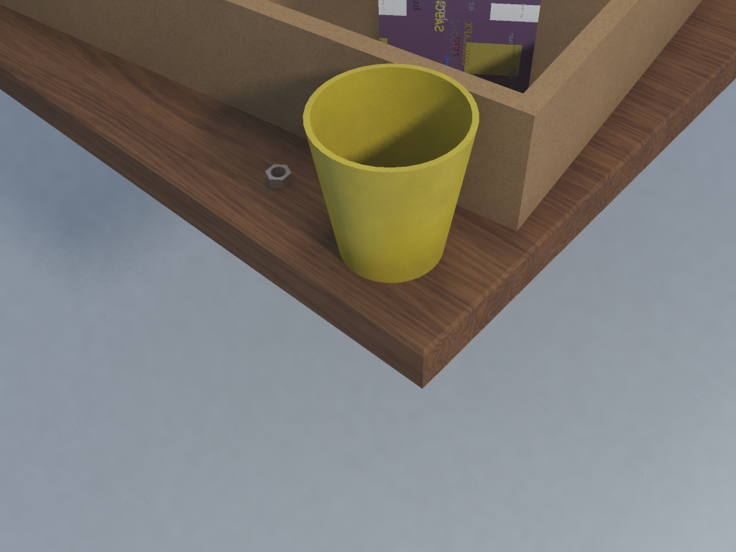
How far does the cup at (391, 131) sit from the nut at (279, 172) (centimeters)?
8.1 centimeters.
Jaw opening for the cup (centimeters)?
7.0 centimeters.
What's the physical length of the cup (centimeters)?
10.2 centimeters.
From the camera, how far is the cup (centimeters)?
41.6 centimeters.
